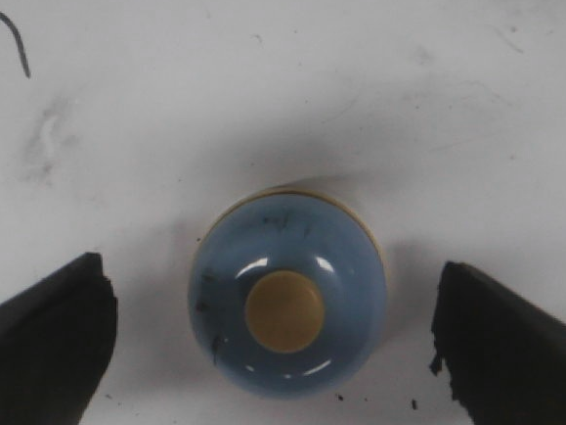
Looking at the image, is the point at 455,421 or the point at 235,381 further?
the point at 455,421

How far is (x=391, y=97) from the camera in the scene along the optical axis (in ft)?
0.534

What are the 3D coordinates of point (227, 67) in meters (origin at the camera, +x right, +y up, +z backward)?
(-0.019, 0.050, -0.163)

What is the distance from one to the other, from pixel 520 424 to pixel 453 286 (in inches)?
1.11

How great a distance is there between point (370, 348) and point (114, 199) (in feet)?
0.314

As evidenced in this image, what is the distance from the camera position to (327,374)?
134 millimetres

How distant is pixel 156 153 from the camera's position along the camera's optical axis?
164 mm

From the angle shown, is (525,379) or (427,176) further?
(427,176)

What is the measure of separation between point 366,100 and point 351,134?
13mm

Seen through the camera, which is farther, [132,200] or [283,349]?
[132,200]

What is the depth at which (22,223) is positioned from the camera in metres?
0.164

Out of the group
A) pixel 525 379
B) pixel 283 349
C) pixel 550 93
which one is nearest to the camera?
pixel 525 379

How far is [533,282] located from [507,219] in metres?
0.022

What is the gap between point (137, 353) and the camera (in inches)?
6.47

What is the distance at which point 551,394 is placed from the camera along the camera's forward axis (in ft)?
0.233

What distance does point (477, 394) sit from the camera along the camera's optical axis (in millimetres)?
90

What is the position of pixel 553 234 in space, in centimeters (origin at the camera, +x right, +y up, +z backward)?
(9.0, -0.7, -16.2)

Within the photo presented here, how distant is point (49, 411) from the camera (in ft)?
0.264

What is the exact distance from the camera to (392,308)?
0.538ft

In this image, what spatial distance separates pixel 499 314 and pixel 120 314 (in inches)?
4.83

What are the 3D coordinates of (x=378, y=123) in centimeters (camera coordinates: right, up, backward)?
(3.3, 3.0, -16.3)

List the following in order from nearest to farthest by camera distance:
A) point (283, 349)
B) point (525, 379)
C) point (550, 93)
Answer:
point (525, 379)
point (283, 349)
point (550, 93)

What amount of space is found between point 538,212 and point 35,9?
186 millimetres
